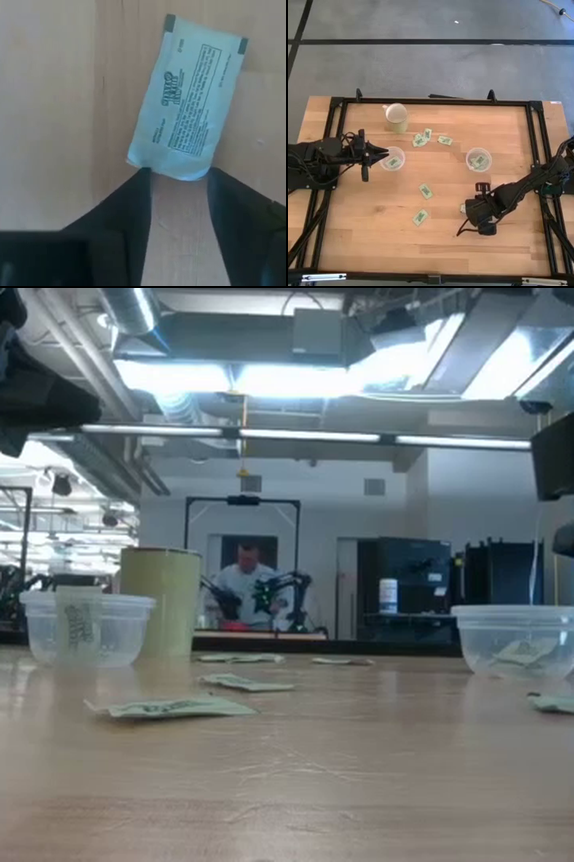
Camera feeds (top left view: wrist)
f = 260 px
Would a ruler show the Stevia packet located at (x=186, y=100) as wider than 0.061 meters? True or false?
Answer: False
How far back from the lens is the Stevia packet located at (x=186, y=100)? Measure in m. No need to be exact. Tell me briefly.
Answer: Looking through the camera, the Stevia packet located at (x=186, y=100) is about 0.10 meters away.
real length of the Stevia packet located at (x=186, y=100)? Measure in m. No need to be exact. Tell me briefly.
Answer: Measured end to end, the Stevia packet located at (x=186, y=100) is approximately 0.06 meters.
